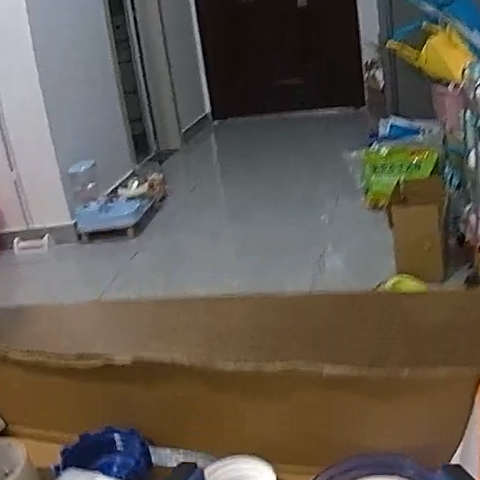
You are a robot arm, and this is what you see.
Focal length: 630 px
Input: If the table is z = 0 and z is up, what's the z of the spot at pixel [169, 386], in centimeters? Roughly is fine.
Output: 5 centimeters
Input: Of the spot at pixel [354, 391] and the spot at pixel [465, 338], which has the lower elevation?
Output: The spot at pixel [465, 338]
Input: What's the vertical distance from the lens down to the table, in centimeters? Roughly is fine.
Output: 24 centimeters
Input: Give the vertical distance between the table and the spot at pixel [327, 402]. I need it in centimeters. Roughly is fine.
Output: 5 centimeters
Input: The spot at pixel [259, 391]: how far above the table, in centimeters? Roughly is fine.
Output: 5 centimeters
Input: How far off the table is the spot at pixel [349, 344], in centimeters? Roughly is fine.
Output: 0 centimeters
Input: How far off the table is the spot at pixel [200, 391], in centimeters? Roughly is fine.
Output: 5 centimeters
